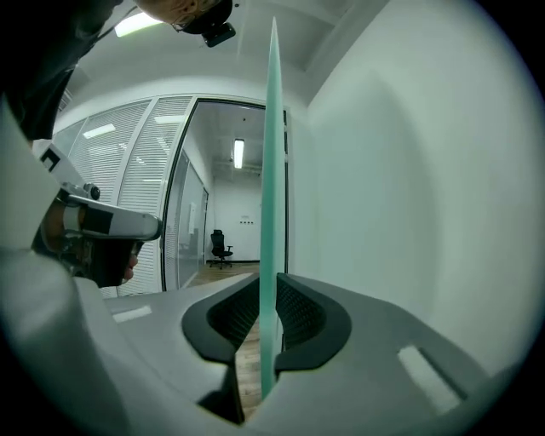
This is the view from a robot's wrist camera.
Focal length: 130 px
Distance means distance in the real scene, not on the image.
How far from pixel column 259, row 122 is pixel column 197, row 201?
=> 7.2 ft.
Guess how far pixel column 304, row 228 is from the lens.
=> 2.7 ft.
If I'm looking through this camera, how far away is pixel column 197, row 201?
=> 8.5 ft.
Range to pixel column 259, row 122?
=> 8.0 ft.
How far off is pixel column 313, row 202 from pixel column 292, row 236?
=> 0.9 ft.
How far away does pixel column 261, row 154 sit from the point where this was shot?
=> 11.8 ft.
Which is the far one, pixel column 223, row 226 or pixel column 313, row 202?
=> Pixel column 223, row 226.
How far is pixel column 223, row 226 located from pixel column 304, row 228?
=> 12.2 ft.
